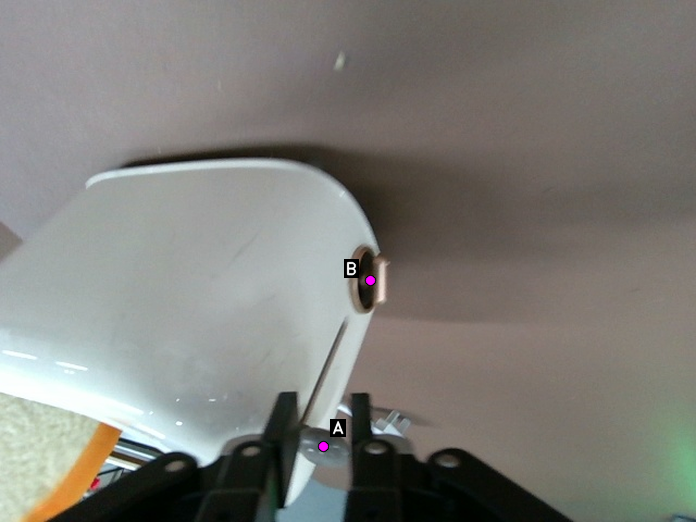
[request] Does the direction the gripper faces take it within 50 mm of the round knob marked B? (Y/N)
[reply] Y.
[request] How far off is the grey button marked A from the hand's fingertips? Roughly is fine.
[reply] About 29 mm.
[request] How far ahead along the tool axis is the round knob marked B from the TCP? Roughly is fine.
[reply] About 94 mm.
